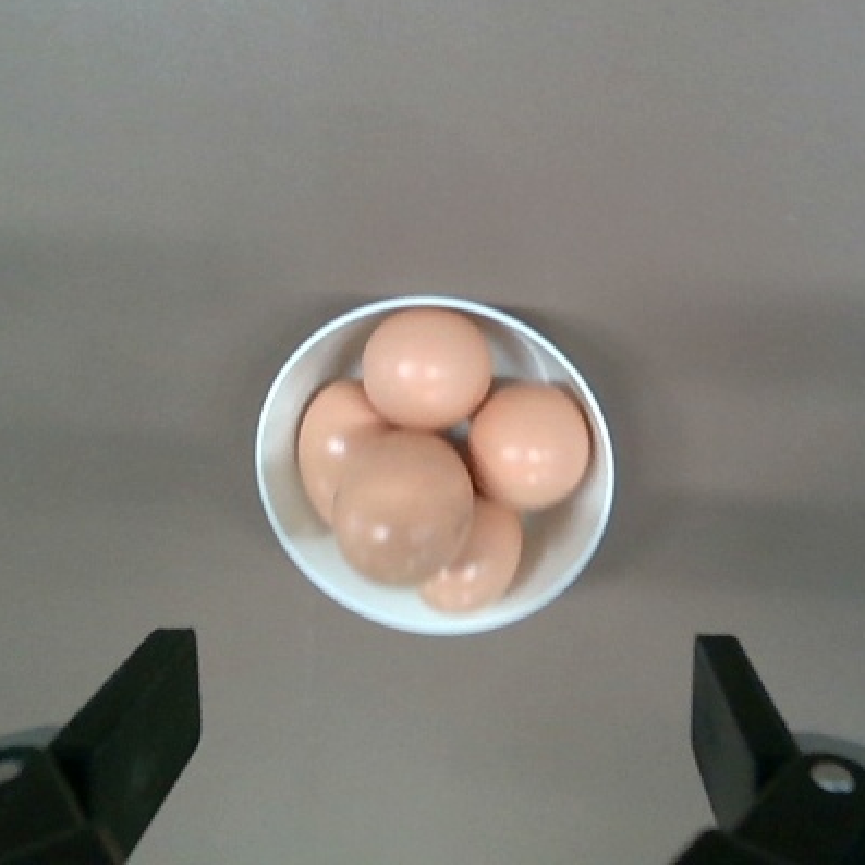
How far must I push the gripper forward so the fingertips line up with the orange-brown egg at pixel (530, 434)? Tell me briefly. 11.0 cm in the pointing direction.
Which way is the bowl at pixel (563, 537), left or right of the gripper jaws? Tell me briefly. Should be right.
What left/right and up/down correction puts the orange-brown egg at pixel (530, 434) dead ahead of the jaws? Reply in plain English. 1.9 cm to the right and 1.8 cm up in the end effector's frame.
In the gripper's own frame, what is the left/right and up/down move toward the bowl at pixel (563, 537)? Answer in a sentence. Aligning the claw with the bowl at pixel (563, 537) in the end effector's frame takes 3.1 cm to the right and 2.2 cm down.
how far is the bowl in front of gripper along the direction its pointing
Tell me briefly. Something like 12.7 cm.
